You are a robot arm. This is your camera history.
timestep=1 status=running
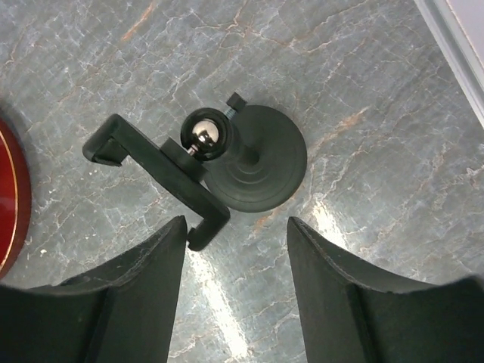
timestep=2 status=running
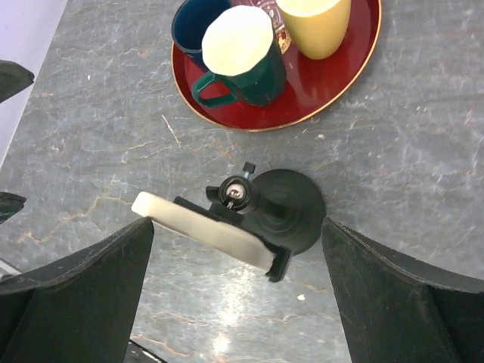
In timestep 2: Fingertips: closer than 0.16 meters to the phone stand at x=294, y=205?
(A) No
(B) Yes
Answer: A
